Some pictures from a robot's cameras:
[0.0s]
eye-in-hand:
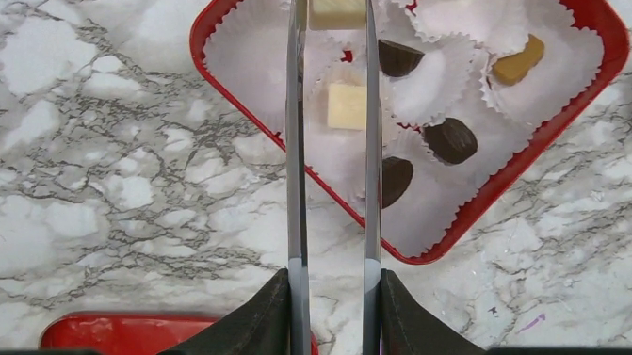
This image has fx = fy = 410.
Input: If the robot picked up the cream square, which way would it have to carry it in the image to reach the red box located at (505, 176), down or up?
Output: down
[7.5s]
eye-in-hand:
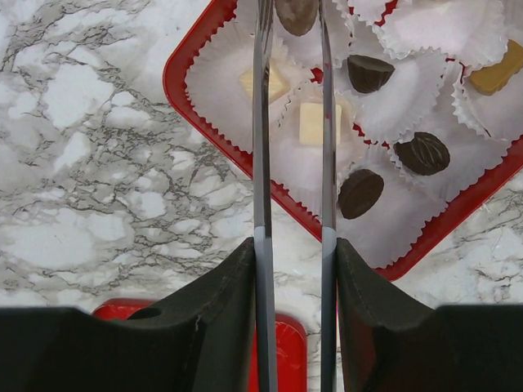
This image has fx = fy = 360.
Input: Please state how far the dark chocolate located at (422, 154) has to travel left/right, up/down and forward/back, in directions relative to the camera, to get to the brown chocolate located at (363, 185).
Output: left 3.7 centimeters; down 2.0 centimeters; forward 0.9 centimeters
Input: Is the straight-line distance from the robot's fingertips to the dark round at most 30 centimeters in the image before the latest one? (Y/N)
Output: Y
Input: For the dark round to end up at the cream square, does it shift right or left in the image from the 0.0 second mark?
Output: left
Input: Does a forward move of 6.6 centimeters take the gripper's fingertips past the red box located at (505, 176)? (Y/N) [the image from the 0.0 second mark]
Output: N
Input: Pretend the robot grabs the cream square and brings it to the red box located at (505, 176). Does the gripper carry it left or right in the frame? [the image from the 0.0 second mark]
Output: right
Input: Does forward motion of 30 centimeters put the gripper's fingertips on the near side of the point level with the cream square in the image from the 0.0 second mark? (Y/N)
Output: N
